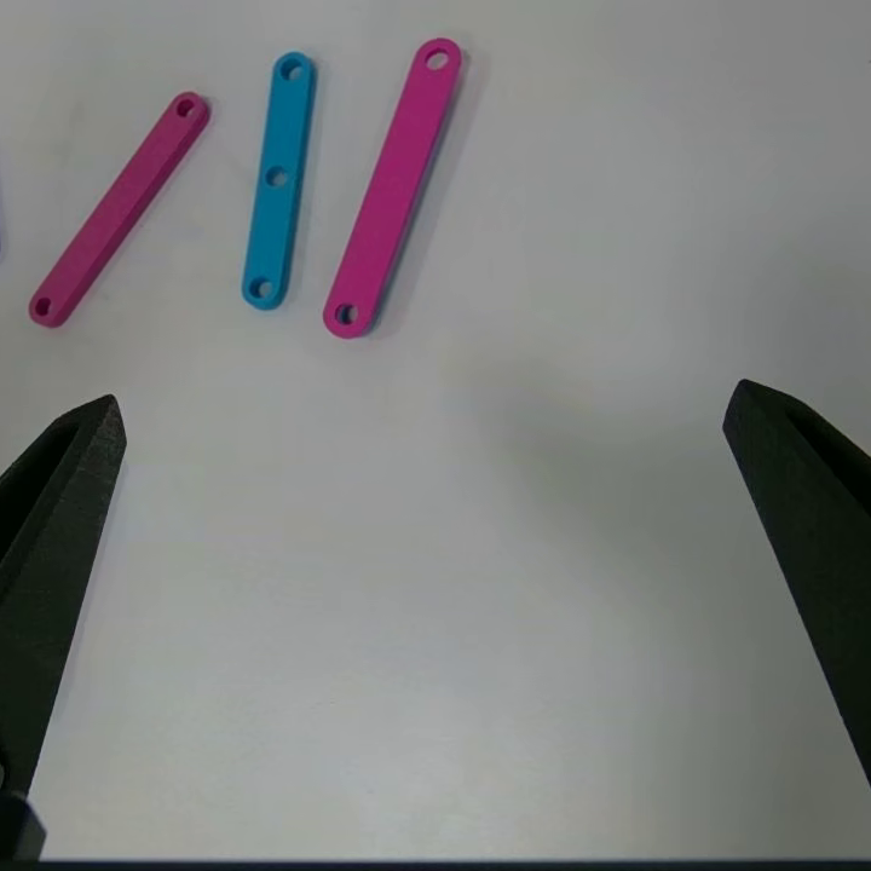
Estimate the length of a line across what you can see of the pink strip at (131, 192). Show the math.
Actual span ≈ 12.8 cm
Edges: (38, 323), (200, 97)
Span in the image = √((200 - 38)² + (323 - 97)²) = 278 px
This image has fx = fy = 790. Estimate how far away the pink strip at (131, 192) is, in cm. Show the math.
Distance = focal length × actual span / span in the image = 790 × 12.8 / 278 = 36.4 cm
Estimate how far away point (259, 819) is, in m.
0.30
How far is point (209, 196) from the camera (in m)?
0.36
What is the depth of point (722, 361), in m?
0.28
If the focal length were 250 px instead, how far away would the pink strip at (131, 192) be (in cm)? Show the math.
Distance = focal length × actual span / span in the image = 250 × 12.8 / 278 = 11.5 cm
